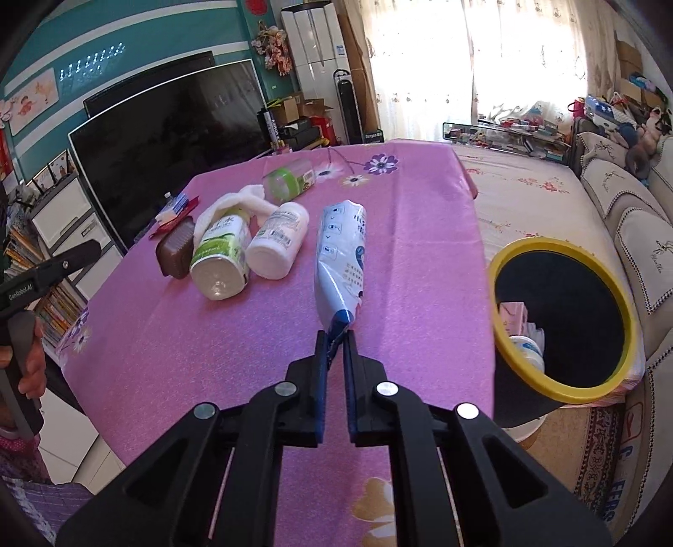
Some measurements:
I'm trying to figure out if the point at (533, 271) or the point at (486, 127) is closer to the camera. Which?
The point at (533, 271).

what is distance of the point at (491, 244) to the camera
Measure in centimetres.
~93.0 cm.

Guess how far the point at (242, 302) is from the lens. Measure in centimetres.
~23.9 cm.

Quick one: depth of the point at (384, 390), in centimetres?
~7.3 cm.

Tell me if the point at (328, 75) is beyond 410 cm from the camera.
No.

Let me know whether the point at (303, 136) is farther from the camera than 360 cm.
No.

